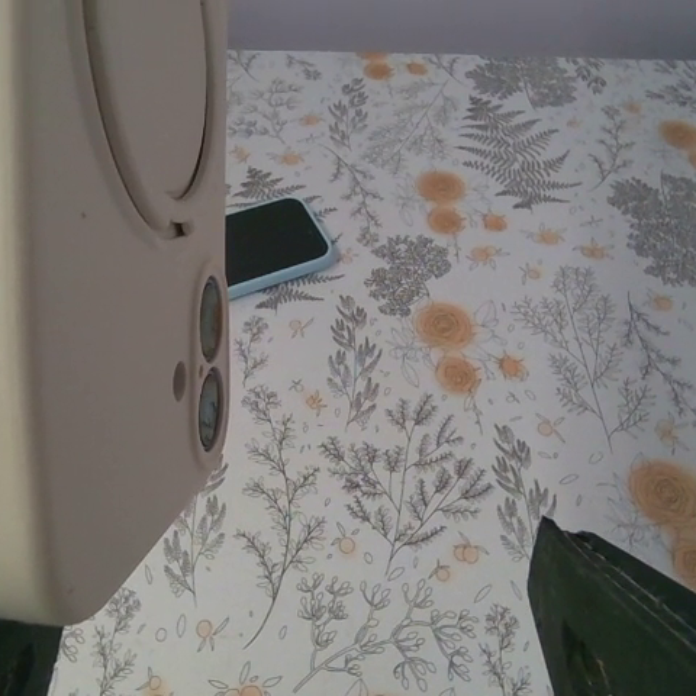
1. The phone at <209, 409> within 0.8 inches of the fingers' ends? Return a boolean.
false
